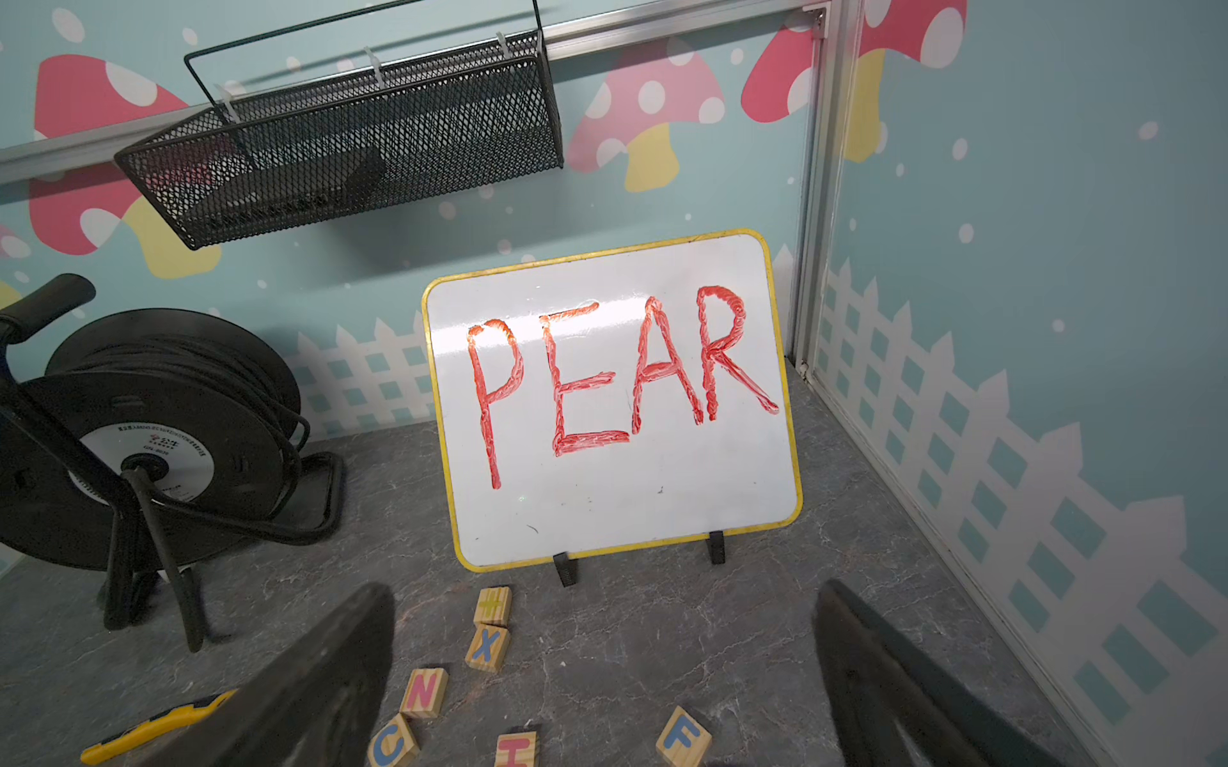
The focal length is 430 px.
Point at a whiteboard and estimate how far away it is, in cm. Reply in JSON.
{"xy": [586, 483], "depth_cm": 43.5}
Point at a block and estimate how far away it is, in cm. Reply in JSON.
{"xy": [428, 680], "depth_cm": 37.4}
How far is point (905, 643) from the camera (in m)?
0.07
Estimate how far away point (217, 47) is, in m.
0.46
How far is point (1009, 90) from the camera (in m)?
0.32
